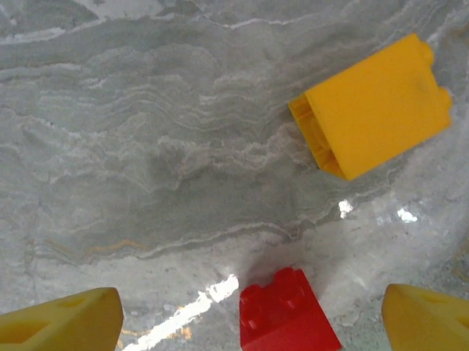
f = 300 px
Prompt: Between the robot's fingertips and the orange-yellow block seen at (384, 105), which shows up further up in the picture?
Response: the orange-yellow block seen at (384, 105)

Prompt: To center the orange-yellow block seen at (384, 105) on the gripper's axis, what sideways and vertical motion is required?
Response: 4.0 cm to the right, 5.5 cm up

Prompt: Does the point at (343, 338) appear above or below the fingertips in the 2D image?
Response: below

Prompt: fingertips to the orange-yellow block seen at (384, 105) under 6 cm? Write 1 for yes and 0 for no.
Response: 0

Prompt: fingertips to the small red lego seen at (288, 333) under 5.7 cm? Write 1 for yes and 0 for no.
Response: 1

